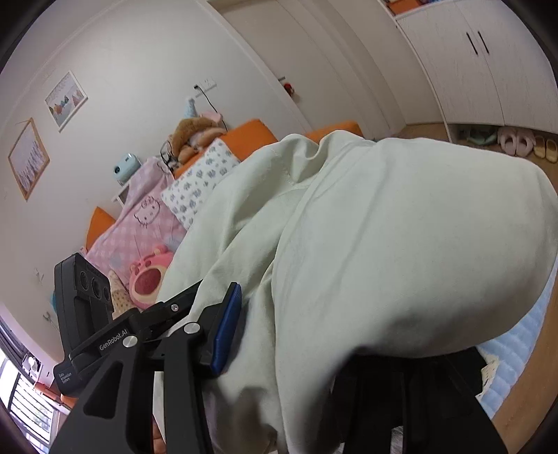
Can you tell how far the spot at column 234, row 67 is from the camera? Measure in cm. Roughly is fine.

about 117 centimetres

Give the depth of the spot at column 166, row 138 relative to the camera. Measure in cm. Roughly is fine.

about 115 centimetres

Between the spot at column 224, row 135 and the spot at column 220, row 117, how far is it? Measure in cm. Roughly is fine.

about 22 centimetres

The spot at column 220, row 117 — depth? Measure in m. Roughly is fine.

about 1.15 metres

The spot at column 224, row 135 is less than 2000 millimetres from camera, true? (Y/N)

Y

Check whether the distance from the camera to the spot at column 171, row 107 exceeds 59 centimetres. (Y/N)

Y

